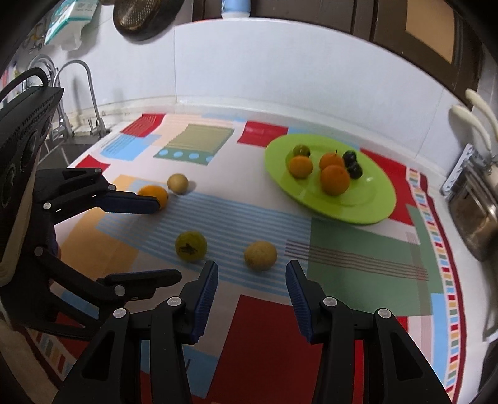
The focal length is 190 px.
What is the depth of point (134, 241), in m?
0.176
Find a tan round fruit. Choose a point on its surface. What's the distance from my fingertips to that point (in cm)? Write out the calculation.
Where the fingertips would meet: pixel (253, 266), depth ≈ 12.9 cm
Tan round fruit: pixel (177, 183), depth ≈ 21.3 cm
Forward = object depth - fingertip depth = 21.3 - 12.9 = 8.4 cm
Right of the fingertips ≈ -8.9 cm
Down from the fingertips ≈ -7.3 cm
Total distance = √(forward² + right² + down²) = √(8.4² + (-8.9)² + (-7.3)²) = 14.2 cm
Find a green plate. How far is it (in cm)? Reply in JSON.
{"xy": [369, 201], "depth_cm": 23.4}
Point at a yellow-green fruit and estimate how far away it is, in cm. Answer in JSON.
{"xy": [190, 244], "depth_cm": 15.6}
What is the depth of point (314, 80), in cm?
28.1
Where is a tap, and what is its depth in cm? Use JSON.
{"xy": [99, 131], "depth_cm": 35.6}
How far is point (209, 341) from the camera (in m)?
0.123
